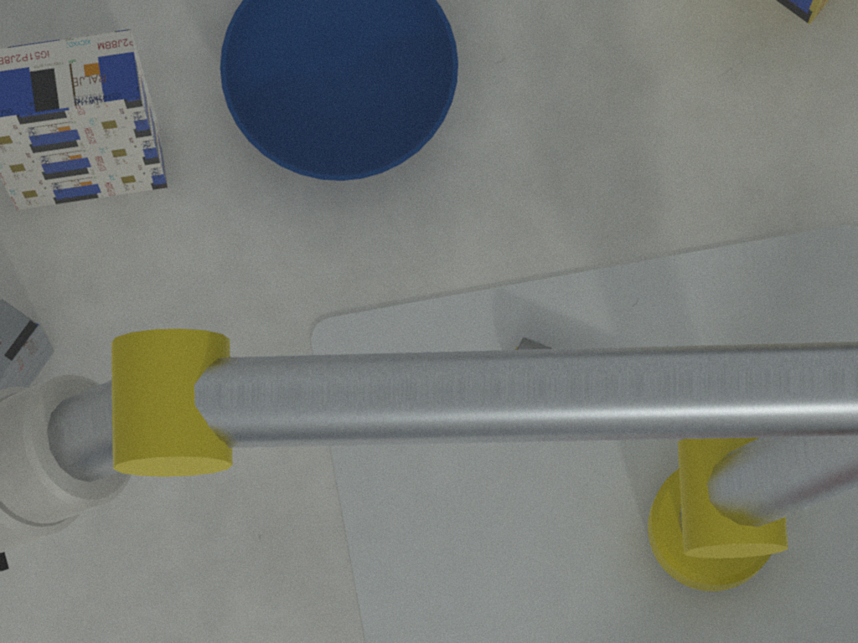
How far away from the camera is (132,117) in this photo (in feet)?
5.33

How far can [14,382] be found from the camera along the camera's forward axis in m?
1.71

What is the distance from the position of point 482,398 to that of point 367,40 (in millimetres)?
475

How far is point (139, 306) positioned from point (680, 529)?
335 mm

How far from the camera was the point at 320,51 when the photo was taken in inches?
70.26

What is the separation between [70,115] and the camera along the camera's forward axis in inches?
63.15

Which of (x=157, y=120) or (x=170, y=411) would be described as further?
(x=157, y=120)

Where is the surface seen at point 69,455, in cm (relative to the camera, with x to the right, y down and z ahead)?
(-16.8, 6.3, 143.8)

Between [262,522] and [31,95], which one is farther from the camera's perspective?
[262,522]

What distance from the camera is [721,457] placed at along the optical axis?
5.210ft

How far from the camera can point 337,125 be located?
1.77 m

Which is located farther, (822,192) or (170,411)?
(822,192)

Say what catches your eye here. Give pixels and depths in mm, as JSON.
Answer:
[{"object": "bowl", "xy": [338, 81], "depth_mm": 1781}]

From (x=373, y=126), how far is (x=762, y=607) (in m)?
0.35

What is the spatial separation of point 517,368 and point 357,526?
0.39 metres

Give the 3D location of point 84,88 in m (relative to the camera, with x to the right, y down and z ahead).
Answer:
(-0.179, -0.121, 1.594)

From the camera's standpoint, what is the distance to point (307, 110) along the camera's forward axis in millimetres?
1777

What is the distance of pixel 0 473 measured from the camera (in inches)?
57.33
